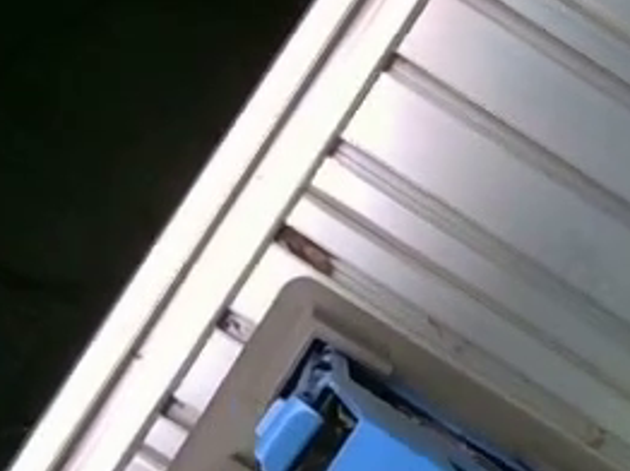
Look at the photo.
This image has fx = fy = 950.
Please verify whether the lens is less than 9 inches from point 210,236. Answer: no
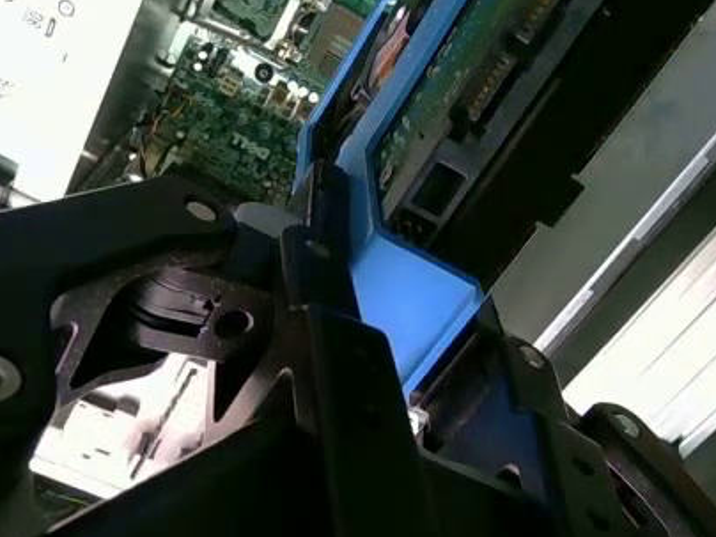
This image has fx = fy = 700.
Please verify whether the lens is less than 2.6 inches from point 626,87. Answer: no
